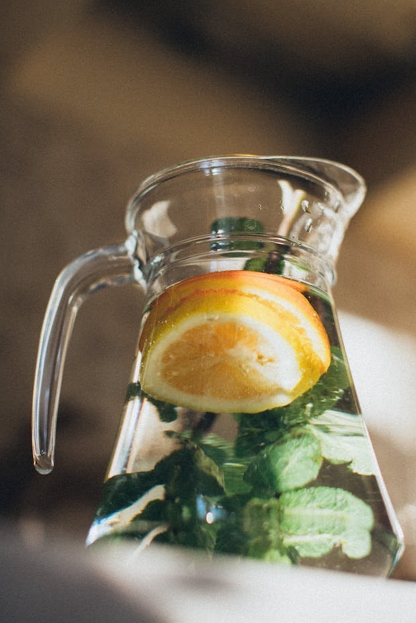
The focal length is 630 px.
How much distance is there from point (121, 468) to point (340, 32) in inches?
23.1

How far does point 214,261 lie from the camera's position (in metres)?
0.30

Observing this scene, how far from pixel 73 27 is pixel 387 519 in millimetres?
540

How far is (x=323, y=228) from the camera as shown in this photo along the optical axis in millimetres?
323

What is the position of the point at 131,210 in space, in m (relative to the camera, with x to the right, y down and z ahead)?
(-0.04, -0.05, 0.33)

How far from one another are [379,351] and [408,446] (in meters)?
0.12

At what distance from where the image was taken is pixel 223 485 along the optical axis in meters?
0.24

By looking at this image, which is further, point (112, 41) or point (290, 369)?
point (112, 41)

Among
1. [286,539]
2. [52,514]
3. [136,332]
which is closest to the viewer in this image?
[286,539]

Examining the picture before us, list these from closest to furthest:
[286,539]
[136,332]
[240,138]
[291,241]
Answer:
1. [286,539]
2. [291,241]
3. [136,332]
4. [240,138]

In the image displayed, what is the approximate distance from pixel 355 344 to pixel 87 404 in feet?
1.19

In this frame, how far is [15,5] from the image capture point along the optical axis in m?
0.55

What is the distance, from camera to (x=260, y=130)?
0.76 metres

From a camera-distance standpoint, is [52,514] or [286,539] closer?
[286,539]

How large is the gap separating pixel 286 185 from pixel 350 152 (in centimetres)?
56

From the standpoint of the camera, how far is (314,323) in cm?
29

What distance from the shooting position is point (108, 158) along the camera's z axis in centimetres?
63

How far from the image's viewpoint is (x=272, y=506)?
0.79 ft

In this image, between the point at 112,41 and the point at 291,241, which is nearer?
the point at 291,241

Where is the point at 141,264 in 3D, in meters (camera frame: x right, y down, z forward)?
(-0.03, -0.02, 0.33)

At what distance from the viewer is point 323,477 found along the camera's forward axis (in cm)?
25

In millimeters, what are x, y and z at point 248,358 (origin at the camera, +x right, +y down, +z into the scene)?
(16, 19, 258)

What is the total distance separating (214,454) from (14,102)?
1.48ft
